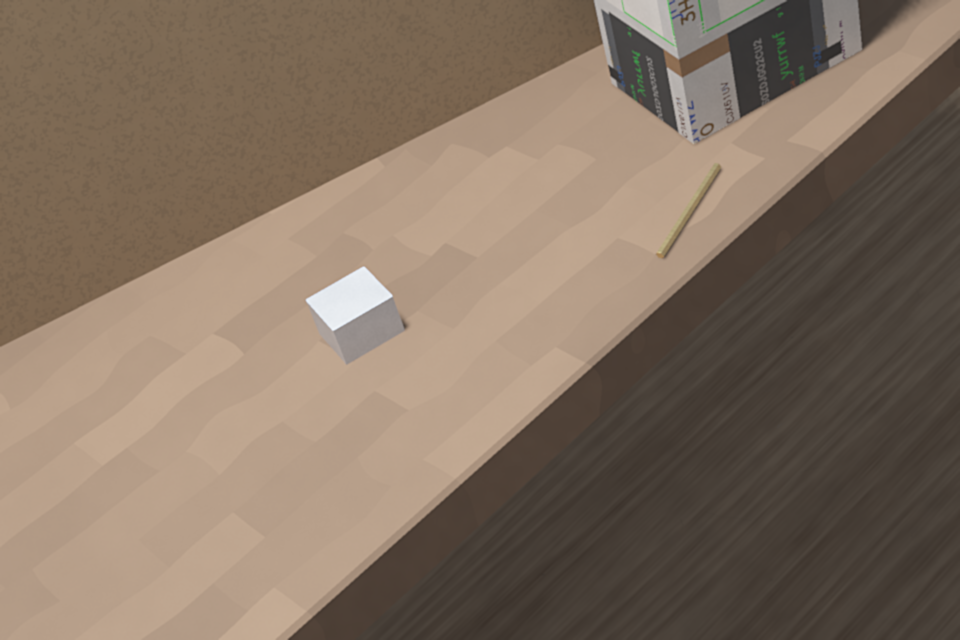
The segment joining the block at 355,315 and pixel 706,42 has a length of 18.9 cm.
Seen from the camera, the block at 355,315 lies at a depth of 66.7 cm.
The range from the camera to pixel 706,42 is 70.1 cm.
